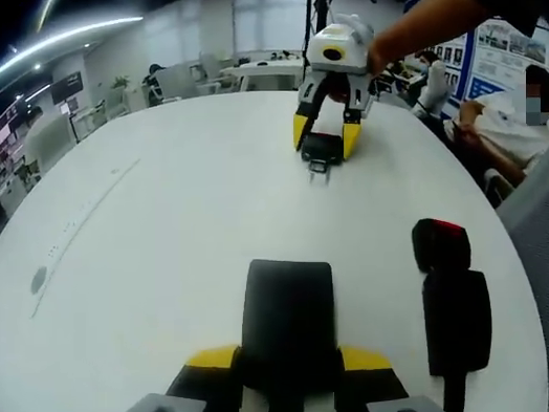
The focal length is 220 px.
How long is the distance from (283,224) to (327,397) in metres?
0.139

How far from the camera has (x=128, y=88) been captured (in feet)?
10.971

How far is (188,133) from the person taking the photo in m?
0.386

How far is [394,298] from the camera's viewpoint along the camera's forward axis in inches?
5.22

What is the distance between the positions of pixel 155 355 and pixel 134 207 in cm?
17.6

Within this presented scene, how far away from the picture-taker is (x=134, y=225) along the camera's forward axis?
199 mm

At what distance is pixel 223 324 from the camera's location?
124 millimetres

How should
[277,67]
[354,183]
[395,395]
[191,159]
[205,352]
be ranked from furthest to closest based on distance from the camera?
[277,67]
[191,159]
[354,183]
[205,352]
[395,395]

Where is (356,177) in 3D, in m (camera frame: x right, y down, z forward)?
(0.096, -0.036, 0.249)

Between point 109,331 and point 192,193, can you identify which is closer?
point 109,331

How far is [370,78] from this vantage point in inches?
9.85

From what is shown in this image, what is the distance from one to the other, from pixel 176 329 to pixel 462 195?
1.206 ft

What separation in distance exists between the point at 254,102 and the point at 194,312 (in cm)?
53.9

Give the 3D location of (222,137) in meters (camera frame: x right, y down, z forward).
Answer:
(-0.085, -0.114, 0.349)

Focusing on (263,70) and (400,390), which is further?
(263,70)

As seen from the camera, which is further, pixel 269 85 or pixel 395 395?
pixel 269 85

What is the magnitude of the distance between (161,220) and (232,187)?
82 millimetres

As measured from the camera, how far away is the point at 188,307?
0.134 metres

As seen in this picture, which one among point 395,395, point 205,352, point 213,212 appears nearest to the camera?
point 395,395

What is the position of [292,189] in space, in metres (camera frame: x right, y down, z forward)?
(0.019, -0.018, 0.231)

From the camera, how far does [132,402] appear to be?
76 mm

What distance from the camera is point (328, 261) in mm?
160

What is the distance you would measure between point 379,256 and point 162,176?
0.884 ft
